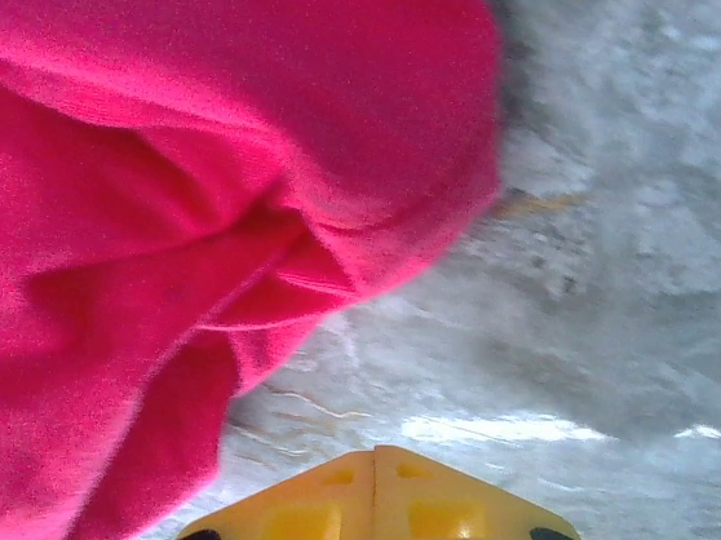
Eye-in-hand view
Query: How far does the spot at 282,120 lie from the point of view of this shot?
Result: It's 2.8 inches away.
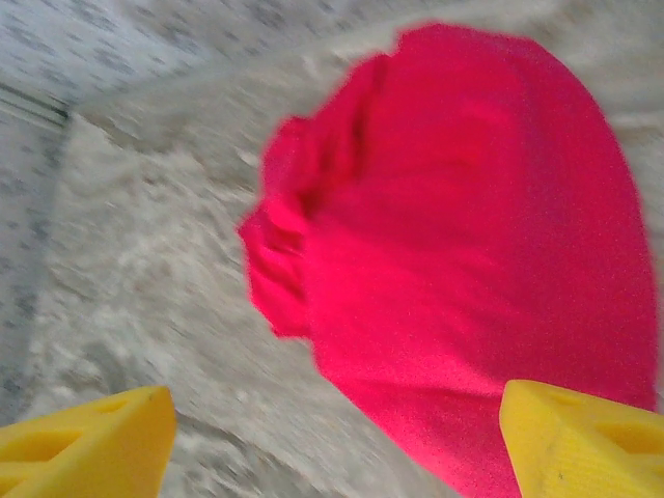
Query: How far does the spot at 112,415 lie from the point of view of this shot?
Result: It's 3.0 inches away.
